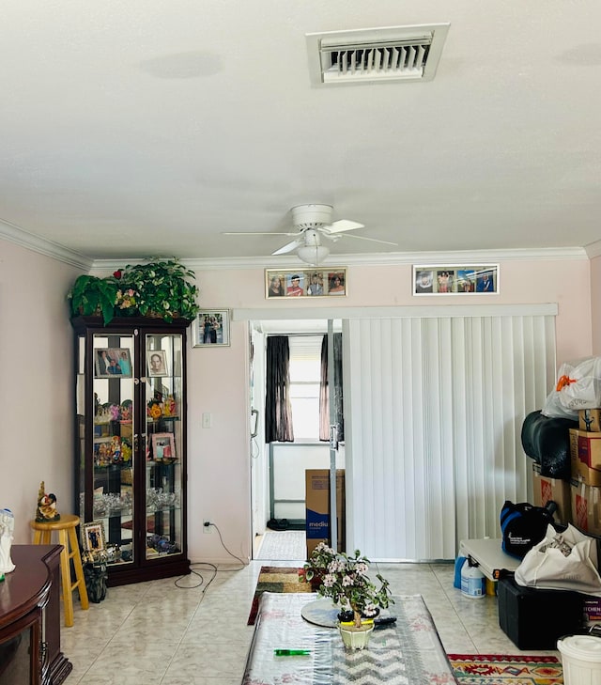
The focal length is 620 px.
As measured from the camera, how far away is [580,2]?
5.06 feet

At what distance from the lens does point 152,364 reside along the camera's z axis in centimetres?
479

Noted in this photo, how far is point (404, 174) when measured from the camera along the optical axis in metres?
2.94

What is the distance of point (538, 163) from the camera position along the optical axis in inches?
110

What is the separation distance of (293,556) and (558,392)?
2.63m

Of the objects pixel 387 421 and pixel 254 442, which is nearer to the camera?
pixel 387 421

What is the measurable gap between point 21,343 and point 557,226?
11.7 feet

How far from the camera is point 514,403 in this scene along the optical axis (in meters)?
4.95

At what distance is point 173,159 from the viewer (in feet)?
8.77

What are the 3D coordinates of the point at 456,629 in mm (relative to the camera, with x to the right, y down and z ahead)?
(940, 1721, 3756)

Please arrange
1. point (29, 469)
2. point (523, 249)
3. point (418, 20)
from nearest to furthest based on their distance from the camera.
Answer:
point (418, 20)
point (29, 469)
point (523, 249)

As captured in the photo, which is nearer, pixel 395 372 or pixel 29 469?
pixel 29 469

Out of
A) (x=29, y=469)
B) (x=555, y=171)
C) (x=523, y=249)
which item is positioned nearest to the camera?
(x=555, y=171)

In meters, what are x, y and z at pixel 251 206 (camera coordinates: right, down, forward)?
(-0.27, -0.76, 3.48)

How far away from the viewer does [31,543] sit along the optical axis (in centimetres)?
408

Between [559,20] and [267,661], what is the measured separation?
2.43 m

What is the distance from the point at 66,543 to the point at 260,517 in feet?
8.13

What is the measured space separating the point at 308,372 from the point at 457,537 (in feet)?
8.30

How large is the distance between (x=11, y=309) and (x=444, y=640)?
10.8 ft

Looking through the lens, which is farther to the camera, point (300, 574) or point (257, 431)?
point (257, 431)

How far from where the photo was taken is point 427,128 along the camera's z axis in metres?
2.37

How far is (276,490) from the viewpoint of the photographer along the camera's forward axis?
21.8ft

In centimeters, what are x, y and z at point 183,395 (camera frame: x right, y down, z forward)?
(-91, 41, 488)
